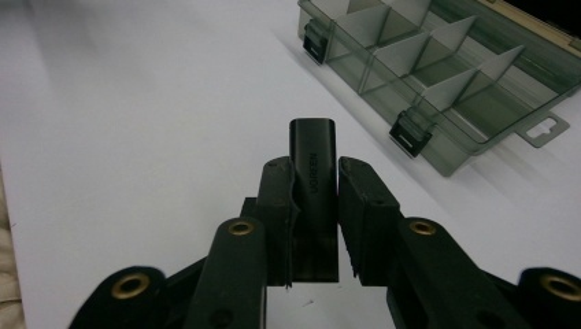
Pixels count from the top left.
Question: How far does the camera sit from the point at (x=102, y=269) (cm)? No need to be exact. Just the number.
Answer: 16

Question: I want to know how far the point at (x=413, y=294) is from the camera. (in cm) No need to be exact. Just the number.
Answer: 6

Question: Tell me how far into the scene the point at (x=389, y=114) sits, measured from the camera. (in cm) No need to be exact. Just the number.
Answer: 23

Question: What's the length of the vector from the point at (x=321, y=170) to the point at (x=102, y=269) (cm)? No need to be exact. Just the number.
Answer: 14

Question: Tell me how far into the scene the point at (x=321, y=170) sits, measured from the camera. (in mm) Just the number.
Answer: 91

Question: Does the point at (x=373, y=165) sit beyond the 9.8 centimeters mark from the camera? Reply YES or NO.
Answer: YES

